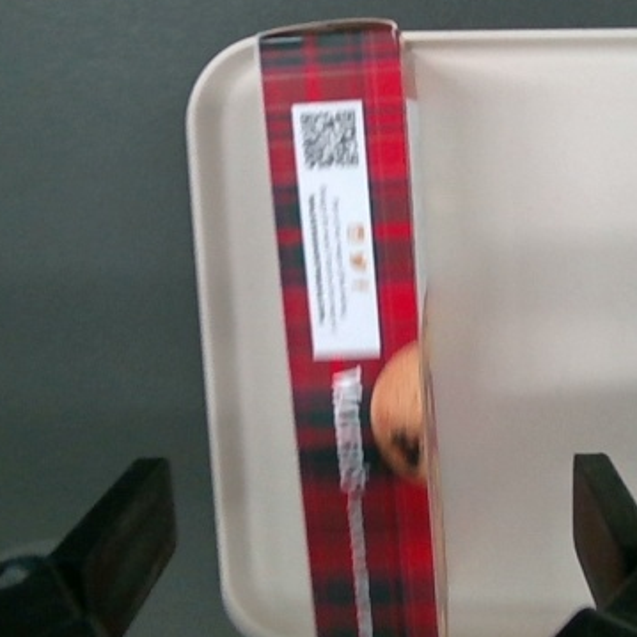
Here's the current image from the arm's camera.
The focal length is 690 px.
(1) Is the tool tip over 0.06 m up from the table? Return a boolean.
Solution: True
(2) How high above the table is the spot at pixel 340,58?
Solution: It's 0.085 m up.
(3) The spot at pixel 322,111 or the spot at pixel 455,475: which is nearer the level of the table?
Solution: It's the spot at pixel 455,475.
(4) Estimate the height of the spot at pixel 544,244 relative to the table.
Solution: Its height is 0.000 m.
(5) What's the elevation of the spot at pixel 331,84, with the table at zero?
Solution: It's 0.085 m up.
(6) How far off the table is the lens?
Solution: The camera is at 0.254 m.
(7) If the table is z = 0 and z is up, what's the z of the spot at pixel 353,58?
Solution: It's 0.085 m up.
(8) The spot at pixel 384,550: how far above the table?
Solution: Its height is 0.089 m.
